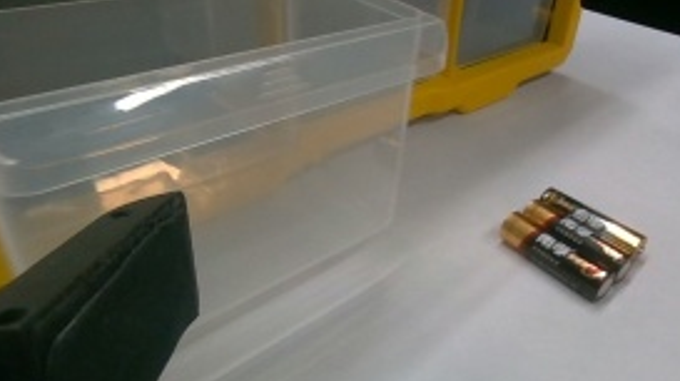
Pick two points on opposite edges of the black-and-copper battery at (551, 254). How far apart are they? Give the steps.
True size ≈ 5.0 cm
Opposite edges: (503, 223), (606, 290)
Size in the image = √((606 − 503)² + (290 − 223)²) = 123 px
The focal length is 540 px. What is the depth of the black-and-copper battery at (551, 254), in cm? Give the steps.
Depth = focal length × true size / size in the image = 540 × 5.0 / 123 = 22.0 cm
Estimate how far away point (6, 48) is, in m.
0.147
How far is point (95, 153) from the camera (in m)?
0.098
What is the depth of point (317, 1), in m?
0.195
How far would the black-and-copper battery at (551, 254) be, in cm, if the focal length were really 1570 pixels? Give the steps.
Depth = focal length × true size / size in the image = 1570 × 5.0 / 123 = 63.8 cm
